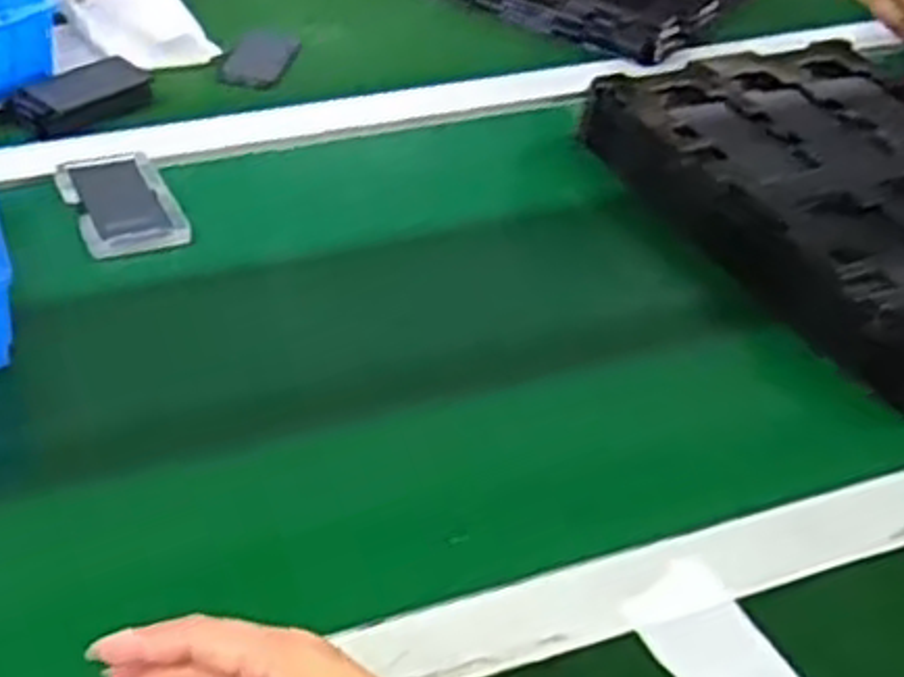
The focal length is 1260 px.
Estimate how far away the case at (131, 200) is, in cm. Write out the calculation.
Edge pixels: (55, 173), (192, 242)
Actual span ≈ 9.5 cm
Span in the image = sqrt((192 - 55)^2 + (242 - 173)^2) = 153 px
Distance from the camera = focal length * actual span / span in the image = 1260 * 9.5 / 153 = 78.2 cm
